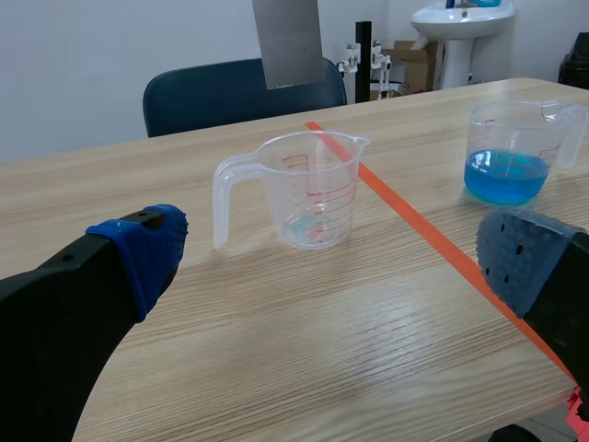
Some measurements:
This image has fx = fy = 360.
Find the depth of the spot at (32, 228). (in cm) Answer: ~40.9 centimeters.
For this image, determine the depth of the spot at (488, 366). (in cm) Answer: ~22.8 centimeters.
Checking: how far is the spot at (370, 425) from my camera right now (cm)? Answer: ~20.2 centimeters.
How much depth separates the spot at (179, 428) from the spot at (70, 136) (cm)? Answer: ~77.1 centimeters.
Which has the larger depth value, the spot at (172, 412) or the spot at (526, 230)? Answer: The spot at (172, 412).
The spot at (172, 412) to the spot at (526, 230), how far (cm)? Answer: ~21.5 centimeters.
